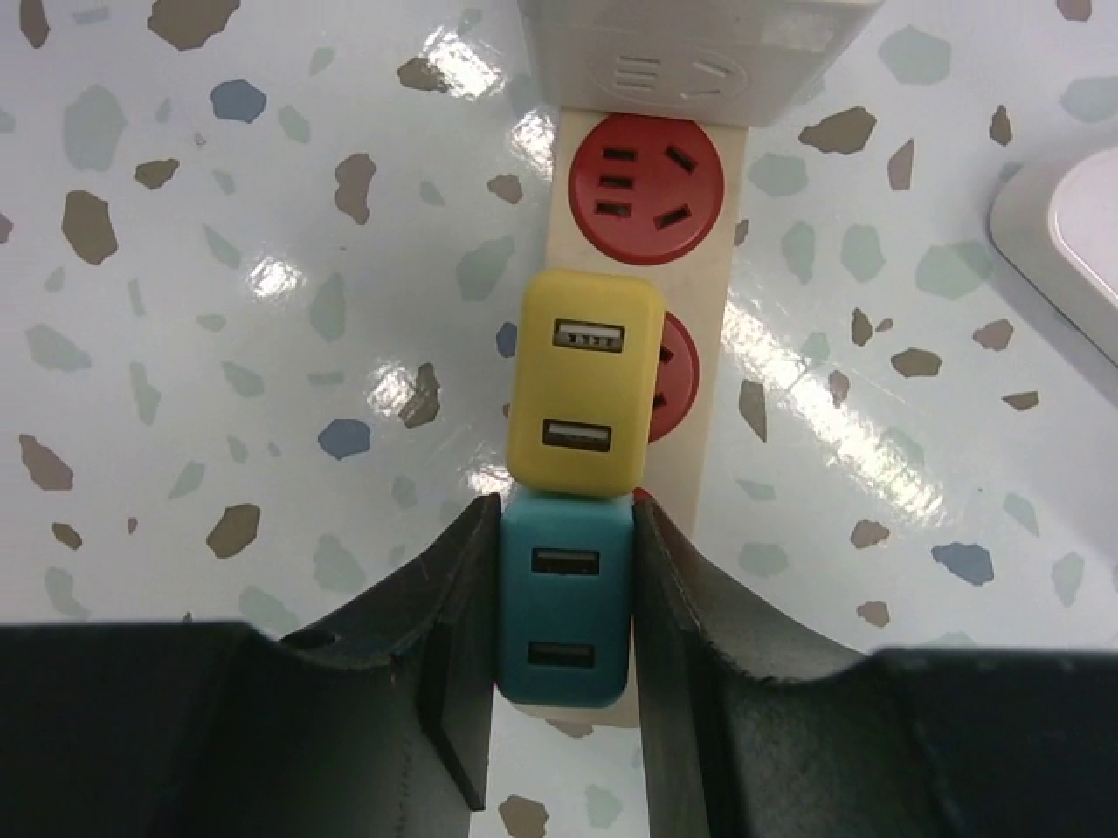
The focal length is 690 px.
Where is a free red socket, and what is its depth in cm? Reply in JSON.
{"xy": [647, 187], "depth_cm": 15.9}
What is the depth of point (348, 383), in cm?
20.0
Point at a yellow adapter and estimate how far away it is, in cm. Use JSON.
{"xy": [591, 327], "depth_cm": 11.9}
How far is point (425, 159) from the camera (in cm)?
19.1
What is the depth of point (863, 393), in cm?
19.6
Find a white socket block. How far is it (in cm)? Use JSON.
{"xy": [727, 61], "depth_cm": 12.3}
